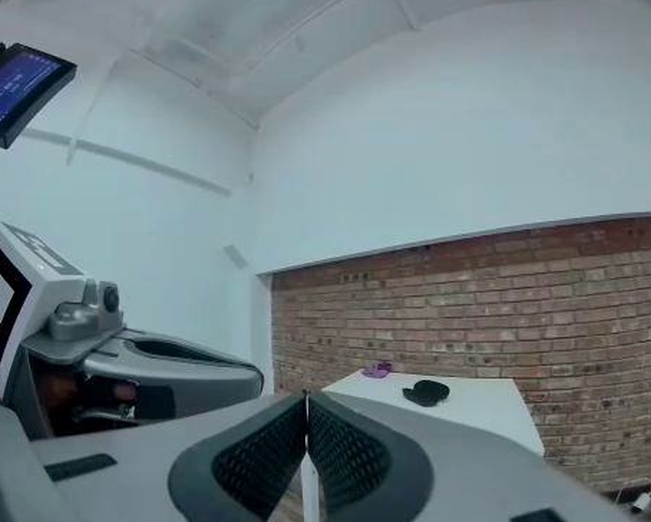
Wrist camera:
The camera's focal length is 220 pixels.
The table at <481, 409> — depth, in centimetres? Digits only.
56.2
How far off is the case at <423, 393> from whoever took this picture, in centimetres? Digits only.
69.7
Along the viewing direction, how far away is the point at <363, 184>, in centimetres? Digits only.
123.4
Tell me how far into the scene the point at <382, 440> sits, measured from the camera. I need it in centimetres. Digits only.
5.5
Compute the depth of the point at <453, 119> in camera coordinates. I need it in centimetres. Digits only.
97.8
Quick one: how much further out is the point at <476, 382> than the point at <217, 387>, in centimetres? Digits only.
71.6
